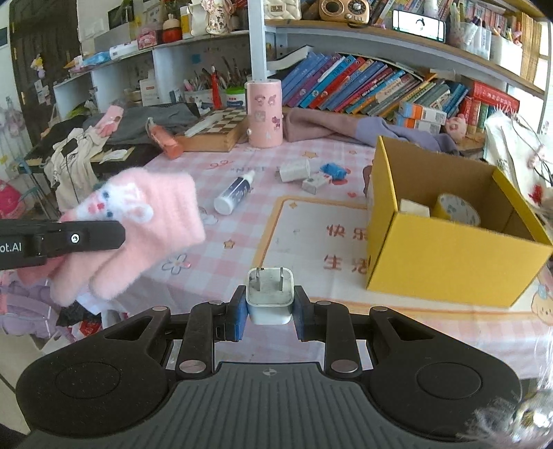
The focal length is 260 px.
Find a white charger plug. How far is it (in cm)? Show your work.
Pixel: (269, 289)
Edge pixels: (269, 267), (269, 324)
Span in the image = 324 - 267 = 57 px
True span ≈ 2.8 cm
Depth = focal length × true span / span in the image = 260 × 2.8 / 57 = 12.8 cm
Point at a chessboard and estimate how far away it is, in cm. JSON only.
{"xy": [221, 136], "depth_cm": 56.4}
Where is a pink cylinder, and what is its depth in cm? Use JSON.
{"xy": [263, 98], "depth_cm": 51.8}
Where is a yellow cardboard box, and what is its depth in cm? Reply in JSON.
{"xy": [436, 259], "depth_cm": 22.1}
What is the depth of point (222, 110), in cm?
73.9
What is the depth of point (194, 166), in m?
0.538
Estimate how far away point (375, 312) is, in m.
0.083
